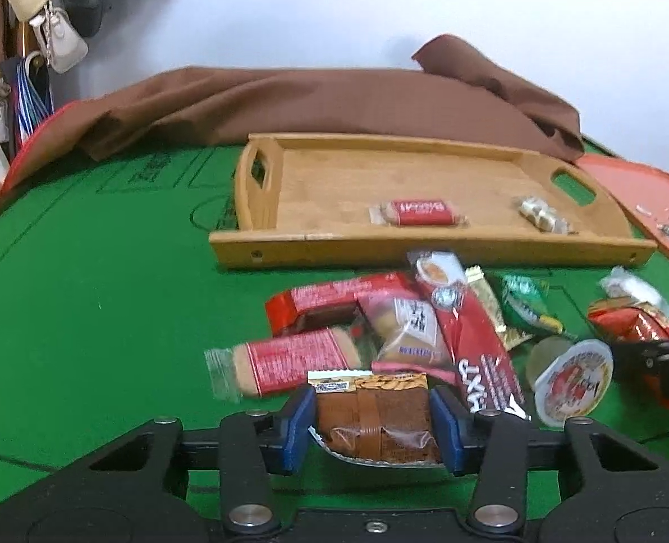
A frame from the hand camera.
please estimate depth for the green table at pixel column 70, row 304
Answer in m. 0.25 metres
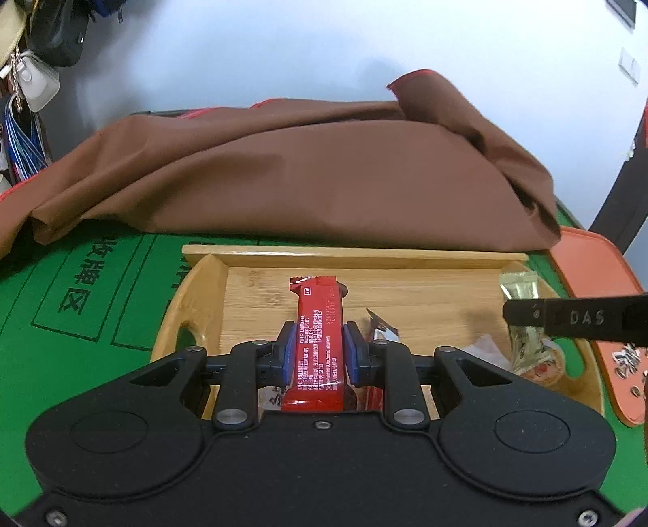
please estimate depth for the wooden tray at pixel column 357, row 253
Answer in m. 0.27 metres
